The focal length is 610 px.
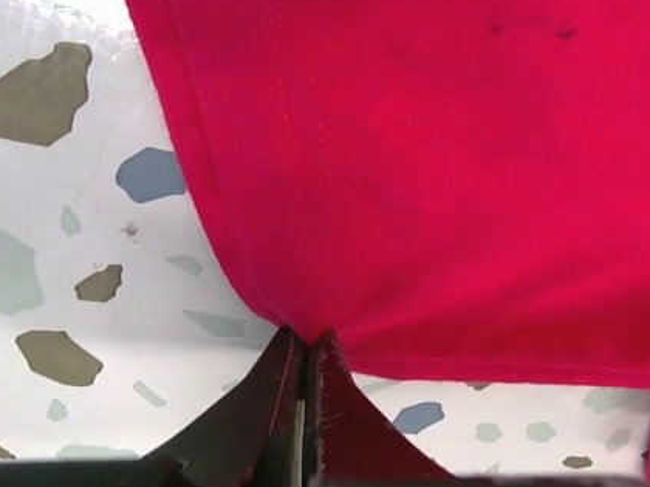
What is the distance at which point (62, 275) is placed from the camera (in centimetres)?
13.6

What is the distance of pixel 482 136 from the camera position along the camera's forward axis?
0.388 feet

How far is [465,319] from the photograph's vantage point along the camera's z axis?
142 mm

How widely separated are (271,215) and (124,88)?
0.037 m

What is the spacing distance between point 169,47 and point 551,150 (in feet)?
0.250

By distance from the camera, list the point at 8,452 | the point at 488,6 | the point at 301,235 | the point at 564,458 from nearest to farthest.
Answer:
1. the point at 488,6
2. the point at 301,235
3. the point at 8,452
4. the point at 564,458

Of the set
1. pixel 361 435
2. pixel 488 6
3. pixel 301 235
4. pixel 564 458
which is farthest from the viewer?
pixel 564 458

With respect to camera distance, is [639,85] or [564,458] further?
[564,458]

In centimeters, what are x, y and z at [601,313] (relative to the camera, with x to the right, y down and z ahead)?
(6.5, 1.6, 14.0)

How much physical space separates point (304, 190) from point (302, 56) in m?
0.027

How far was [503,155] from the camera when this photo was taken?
0.395ft

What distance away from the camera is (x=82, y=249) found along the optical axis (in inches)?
5.22

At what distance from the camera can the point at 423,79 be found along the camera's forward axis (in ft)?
0.369

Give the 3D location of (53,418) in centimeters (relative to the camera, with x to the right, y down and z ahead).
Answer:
(-7.2, 4.6, 16.0)

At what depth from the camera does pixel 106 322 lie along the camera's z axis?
0.144 metres

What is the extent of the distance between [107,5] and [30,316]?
75 mm

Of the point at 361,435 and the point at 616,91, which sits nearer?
the point at 361,435

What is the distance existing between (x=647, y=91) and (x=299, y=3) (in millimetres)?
69

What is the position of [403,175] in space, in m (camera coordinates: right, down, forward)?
(0.016, -0.014, 0.123)

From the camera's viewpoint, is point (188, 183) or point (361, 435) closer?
point (361, 435)

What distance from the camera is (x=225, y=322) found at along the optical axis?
0.147 meters

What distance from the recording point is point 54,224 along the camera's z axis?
129mm
